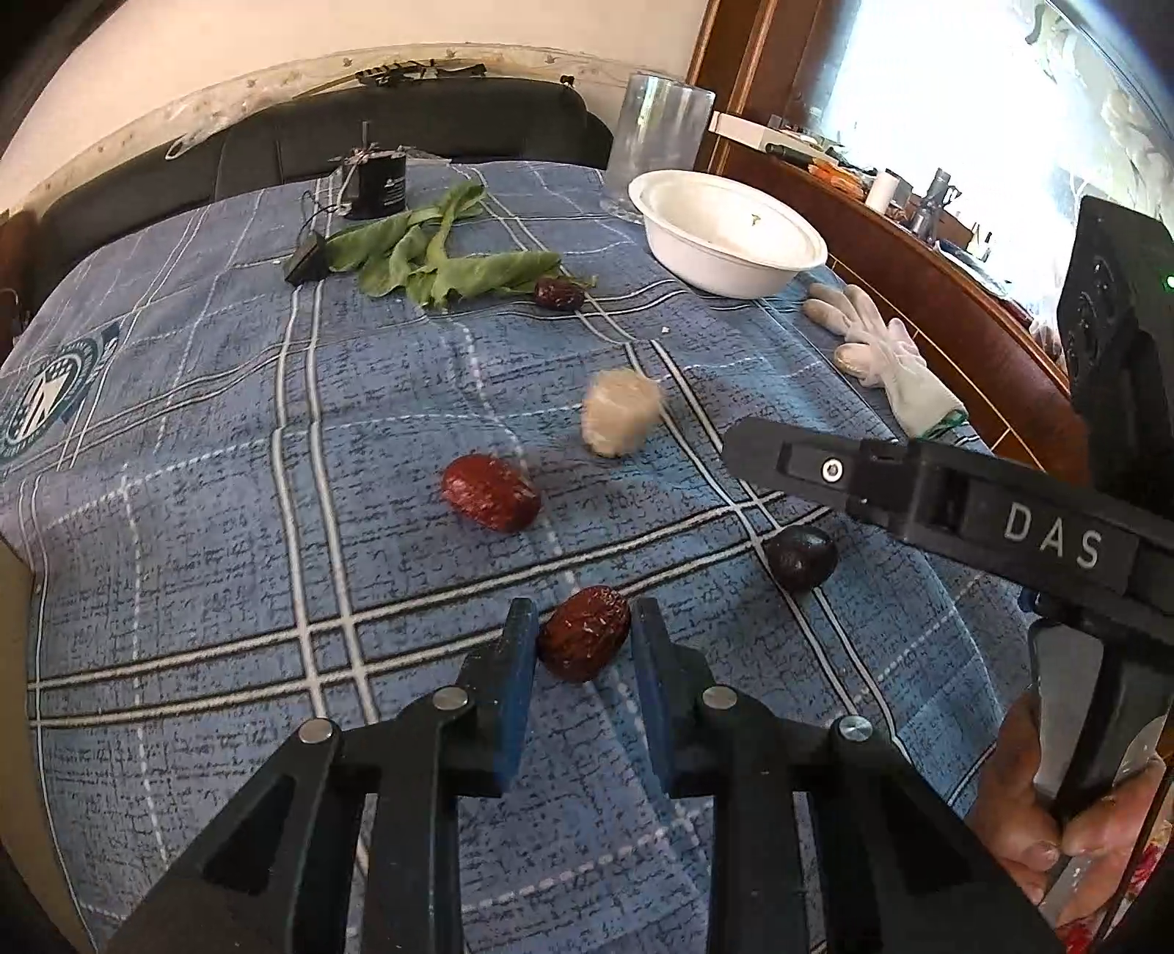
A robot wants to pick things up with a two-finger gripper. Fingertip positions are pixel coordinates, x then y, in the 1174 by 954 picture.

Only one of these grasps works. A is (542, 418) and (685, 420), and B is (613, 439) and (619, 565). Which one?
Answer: A

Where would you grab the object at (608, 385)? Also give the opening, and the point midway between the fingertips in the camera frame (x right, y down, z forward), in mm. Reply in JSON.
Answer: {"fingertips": [[558, 401], [678, 443]], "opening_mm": 48, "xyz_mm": [13, -27, 167]}

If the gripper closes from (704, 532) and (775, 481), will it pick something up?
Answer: No

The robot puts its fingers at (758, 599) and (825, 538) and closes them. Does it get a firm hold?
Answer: Yes

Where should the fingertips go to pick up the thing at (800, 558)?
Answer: [[755, 514], [837, 611]]

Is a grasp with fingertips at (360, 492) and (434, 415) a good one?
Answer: No

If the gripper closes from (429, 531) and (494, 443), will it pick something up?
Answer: Yes

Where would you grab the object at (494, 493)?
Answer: [[457, 550], [522, 453]]

